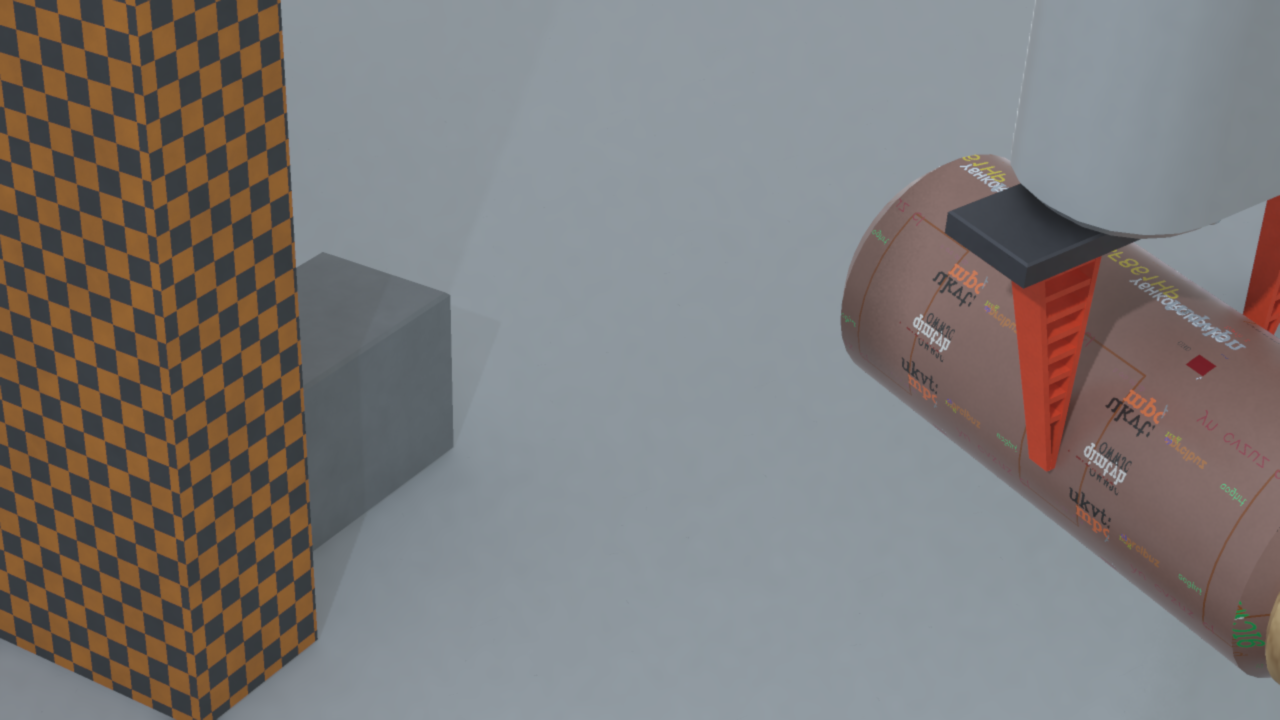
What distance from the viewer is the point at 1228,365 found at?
49.2 cm

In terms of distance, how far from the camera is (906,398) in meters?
0.552

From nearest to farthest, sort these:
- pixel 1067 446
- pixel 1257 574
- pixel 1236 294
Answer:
pixel 1257 574 < pixel 1067 446 < pixel 1236 294

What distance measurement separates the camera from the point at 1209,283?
3062 mm

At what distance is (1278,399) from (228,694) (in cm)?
185.4

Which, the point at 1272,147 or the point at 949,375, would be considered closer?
the point at 1272,147

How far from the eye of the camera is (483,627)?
237.1 cm

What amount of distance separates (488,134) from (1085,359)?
2.952 m

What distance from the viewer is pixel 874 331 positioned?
1.799 ft

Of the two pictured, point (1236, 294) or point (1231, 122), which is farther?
point (1236, 294)

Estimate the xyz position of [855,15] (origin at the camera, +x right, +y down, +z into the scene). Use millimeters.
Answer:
(358, -572, 3866)

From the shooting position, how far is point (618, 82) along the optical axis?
3.600 meters

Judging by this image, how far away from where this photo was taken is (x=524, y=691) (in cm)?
228.2

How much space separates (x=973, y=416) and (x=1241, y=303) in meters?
2.587

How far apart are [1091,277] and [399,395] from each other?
208.8 centimetres

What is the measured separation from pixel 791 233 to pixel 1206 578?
2.692m

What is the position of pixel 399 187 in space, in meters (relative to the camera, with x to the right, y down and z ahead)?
(-0.337, -0.242, 3.259)

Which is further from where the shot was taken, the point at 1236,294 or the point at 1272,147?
the point at 1236,294

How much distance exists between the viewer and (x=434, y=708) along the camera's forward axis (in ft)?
7.401

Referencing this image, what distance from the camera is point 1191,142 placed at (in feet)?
1.445

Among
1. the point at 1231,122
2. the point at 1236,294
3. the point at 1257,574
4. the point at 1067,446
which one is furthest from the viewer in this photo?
the point at 1236,294

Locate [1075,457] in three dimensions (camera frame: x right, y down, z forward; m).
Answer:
(0.094, 0.021, 0.503)

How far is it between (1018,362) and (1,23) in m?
1.581
